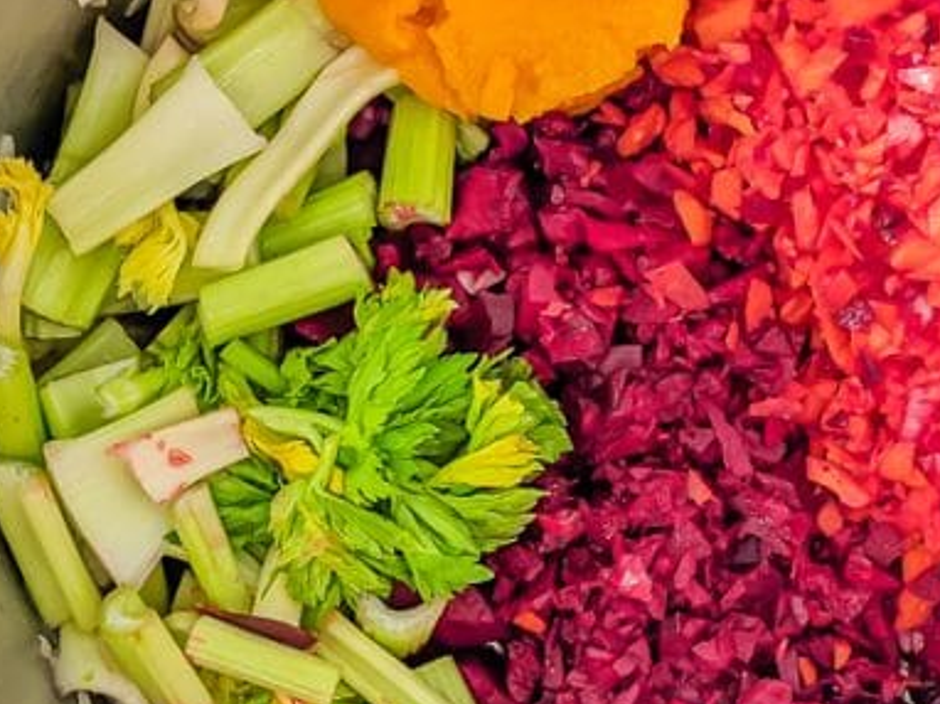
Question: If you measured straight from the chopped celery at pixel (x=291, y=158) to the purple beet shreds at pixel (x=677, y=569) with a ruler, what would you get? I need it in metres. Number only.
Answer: 0.106

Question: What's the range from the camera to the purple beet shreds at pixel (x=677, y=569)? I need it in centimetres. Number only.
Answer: 40.3

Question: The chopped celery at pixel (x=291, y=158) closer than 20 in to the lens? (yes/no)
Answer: Yes.

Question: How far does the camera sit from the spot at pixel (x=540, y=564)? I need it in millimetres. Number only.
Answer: 408

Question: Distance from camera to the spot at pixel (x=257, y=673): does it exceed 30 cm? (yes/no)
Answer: Yes.

